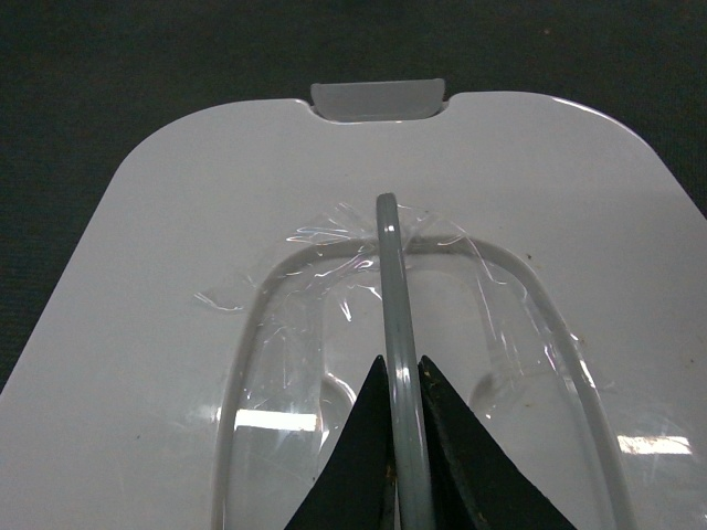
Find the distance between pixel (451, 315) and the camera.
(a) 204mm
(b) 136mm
b
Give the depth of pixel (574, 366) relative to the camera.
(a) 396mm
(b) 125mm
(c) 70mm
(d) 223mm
b
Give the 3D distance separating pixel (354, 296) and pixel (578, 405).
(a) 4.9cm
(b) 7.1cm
b
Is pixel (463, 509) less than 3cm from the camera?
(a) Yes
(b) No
b
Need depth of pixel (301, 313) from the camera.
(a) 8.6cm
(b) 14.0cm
b
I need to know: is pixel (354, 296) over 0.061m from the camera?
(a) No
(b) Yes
b
